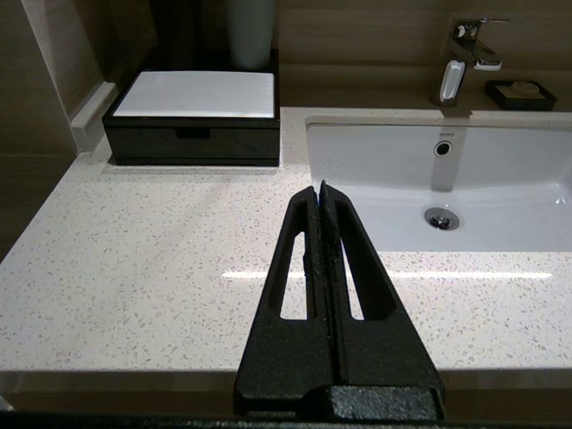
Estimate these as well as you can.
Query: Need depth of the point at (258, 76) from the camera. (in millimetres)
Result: 573 millimetres
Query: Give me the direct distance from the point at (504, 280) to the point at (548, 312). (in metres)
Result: 0.044 metres
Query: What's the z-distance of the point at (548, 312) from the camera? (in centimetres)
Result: 34.8 centimetres
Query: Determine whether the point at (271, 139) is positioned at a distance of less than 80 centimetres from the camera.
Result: yes
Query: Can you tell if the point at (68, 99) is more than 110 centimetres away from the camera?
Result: no
